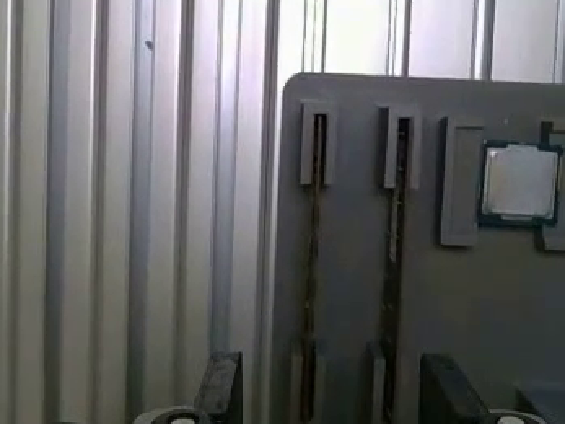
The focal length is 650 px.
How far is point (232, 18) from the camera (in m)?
0.30
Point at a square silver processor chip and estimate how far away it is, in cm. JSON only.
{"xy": [518, 172], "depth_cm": 28.3}
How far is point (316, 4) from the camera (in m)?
0.30
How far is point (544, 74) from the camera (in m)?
0.30
